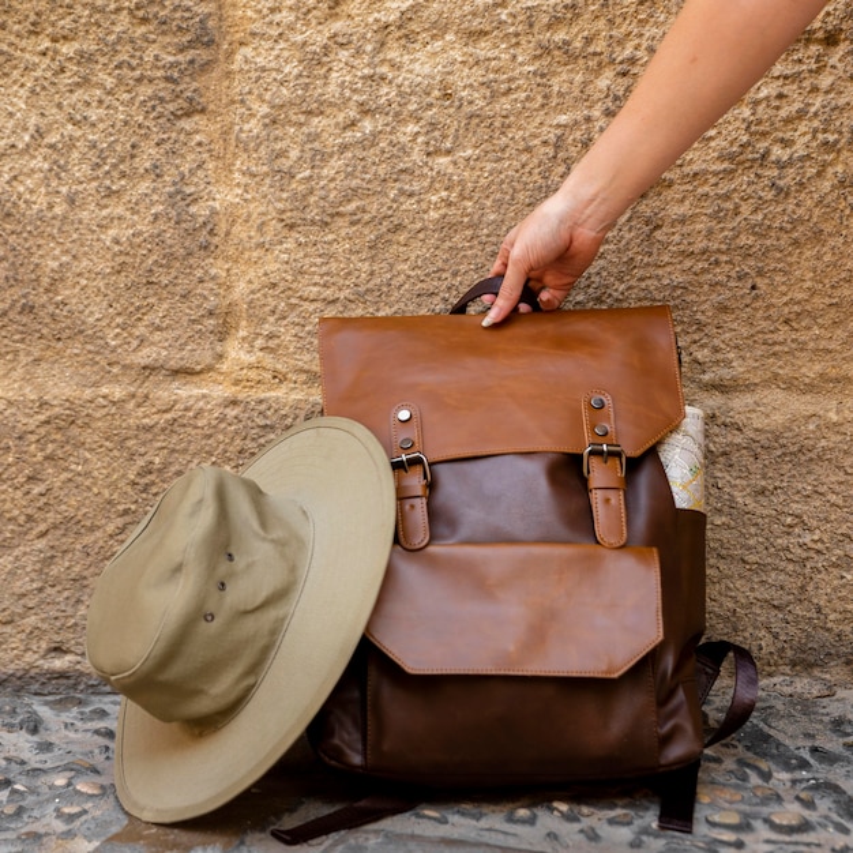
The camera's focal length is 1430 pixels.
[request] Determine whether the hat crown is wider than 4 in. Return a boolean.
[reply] true
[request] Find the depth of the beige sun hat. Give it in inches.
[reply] 43.7
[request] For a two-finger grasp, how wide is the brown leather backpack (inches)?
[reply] 10.1
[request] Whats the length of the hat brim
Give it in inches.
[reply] 13.5
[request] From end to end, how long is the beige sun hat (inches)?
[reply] 13.8
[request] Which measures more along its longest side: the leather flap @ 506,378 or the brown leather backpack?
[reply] brown leather backpack
